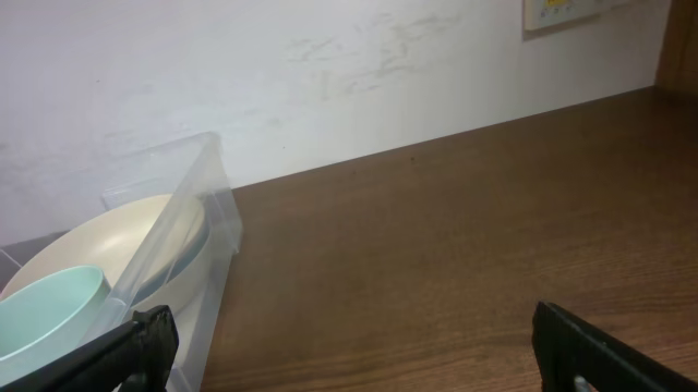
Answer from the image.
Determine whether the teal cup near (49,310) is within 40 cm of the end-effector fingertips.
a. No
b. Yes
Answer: b. Yes
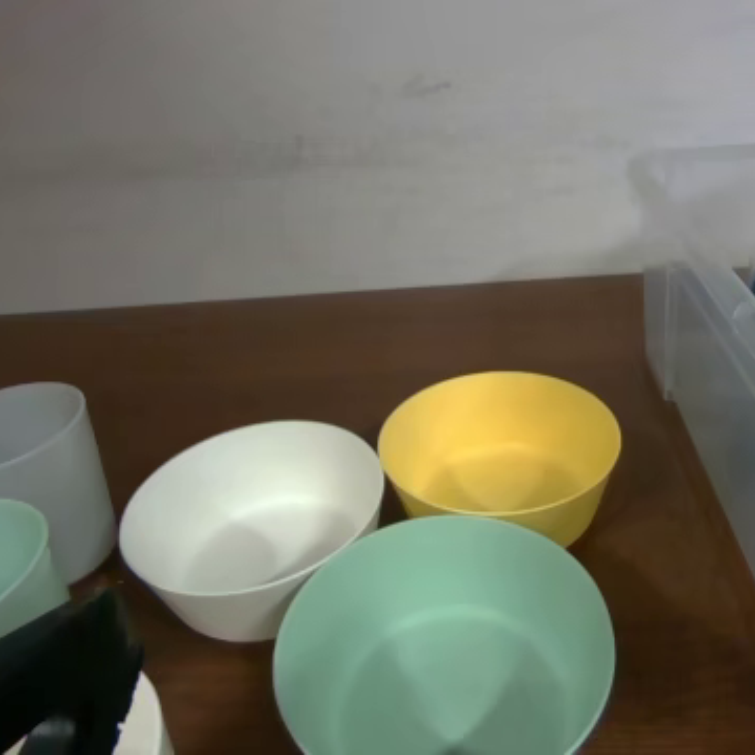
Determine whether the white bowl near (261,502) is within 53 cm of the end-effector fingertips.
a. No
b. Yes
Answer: b. Yes
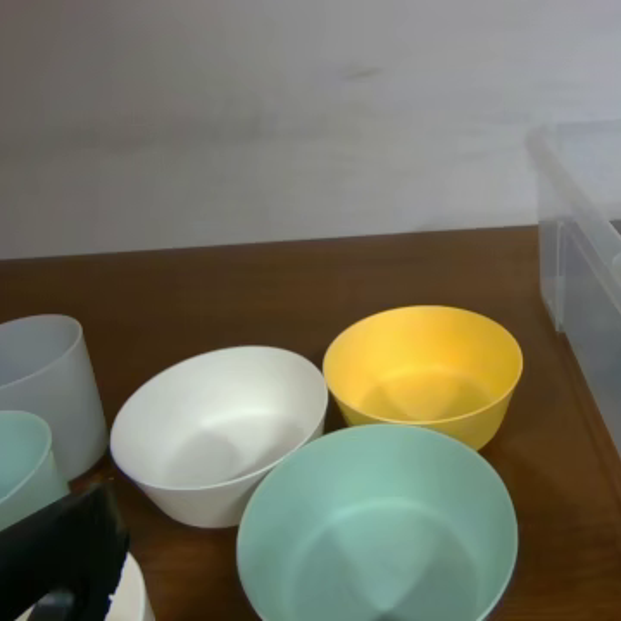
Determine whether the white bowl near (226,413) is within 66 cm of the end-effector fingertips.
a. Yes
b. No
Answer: a. Yes
